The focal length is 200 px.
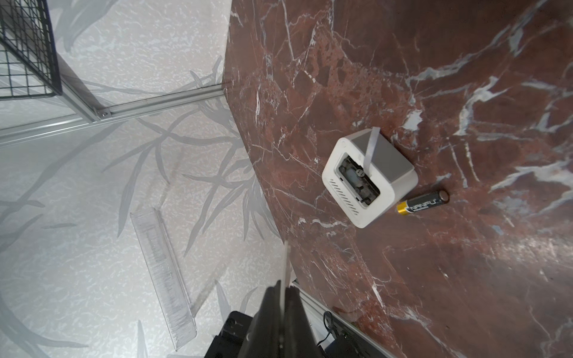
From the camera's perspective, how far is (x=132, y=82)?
564 mm

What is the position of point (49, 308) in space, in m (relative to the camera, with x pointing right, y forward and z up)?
(-0.612, 0.532, -0.318)

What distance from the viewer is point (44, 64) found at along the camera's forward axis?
215 millimetres

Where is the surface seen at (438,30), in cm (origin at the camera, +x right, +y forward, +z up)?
(12.1, 15.4, 10.7)

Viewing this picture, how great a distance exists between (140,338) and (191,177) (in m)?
0.465

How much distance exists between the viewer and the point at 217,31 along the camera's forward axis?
1.718 ft

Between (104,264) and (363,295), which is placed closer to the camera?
(363,295)

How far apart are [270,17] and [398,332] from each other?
0.512 meters

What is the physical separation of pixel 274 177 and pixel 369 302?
1.103 ft

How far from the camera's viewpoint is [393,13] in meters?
0.176

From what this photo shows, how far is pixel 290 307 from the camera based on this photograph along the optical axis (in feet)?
0.253

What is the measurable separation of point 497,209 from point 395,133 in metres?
0.099

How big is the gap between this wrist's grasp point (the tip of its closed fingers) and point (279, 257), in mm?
693

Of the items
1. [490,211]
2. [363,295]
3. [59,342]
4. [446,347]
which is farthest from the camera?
[59,342]

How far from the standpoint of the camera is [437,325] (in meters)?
0.248

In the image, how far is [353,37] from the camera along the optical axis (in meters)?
0.216

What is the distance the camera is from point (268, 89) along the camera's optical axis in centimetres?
41.6

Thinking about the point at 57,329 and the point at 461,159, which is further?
the point at 57,329

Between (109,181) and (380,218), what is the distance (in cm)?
74.0

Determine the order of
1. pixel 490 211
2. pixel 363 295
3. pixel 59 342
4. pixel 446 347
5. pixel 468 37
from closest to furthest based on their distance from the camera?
1. pixel 468 37
2. pixel 490 211
3. pixel 446 347
4. pixel 363 295
5. pixel 59 342

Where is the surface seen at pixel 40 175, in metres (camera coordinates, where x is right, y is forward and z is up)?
(-0.669, 0.562, 0.012)

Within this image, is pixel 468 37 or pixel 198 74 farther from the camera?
pixel 198 74

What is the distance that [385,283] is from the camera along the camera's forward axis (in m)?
0.305

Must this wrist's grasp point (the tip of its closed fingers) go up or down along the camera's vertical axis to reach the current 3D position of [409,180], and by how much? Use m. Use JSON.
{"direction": "up", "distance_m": 0.051}

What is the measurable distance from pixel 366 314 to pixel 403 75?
38.9 cm

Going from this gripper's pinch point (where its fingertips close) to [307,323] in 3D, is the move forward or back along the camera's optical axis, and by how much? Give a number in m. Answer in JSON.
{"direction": "back", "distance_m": 0.026}

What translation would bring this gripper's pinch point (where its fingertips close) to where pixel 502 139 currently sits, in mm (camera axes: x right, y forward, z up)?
(159, 49, 78)
